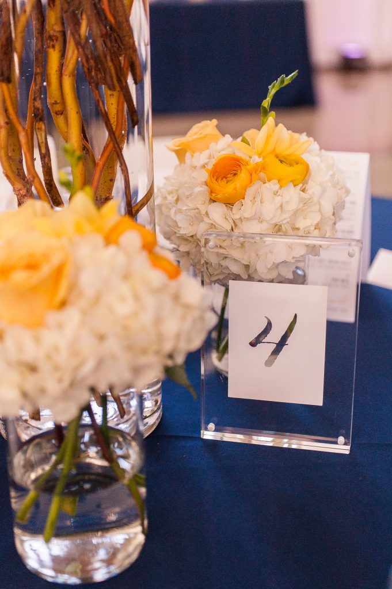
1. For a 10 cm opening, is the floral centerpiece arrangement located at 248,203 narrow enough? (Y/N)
N
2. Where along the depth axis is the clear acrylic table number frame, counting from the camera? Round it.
About 85 cm
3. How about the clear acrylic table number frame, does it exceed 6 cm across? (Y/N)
Y
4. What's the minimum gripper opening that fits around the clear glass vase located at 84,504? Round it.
About 9 cm
